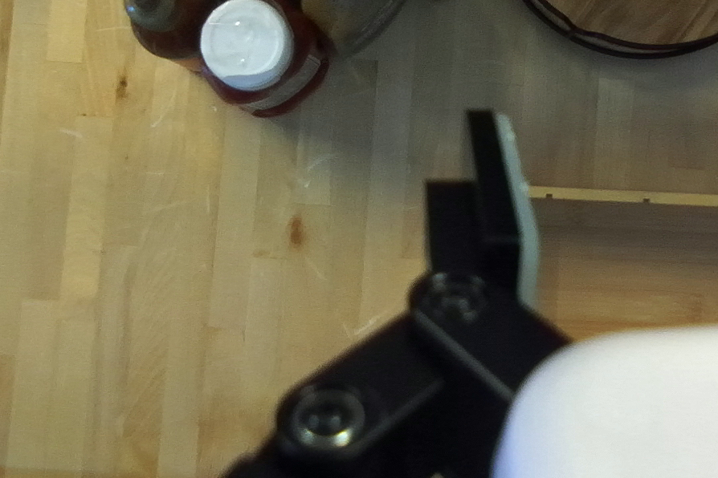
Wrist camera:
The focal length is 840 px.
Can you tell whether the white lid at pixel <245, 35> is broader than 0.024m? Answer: Yes.
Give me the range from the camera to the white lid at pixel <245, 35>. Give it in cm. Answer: 49.3cm.
